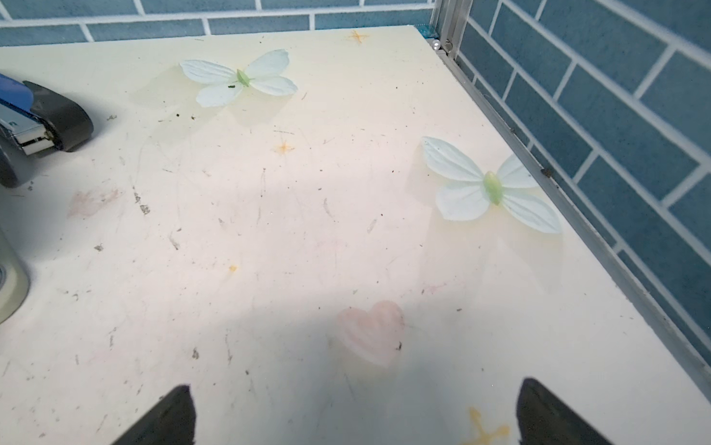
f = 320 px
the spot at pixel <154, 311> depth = 17.2 cm
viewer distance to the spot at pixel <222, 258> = 19.4 cm
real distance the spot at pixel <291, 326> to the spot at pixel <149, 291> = 8.2 cm
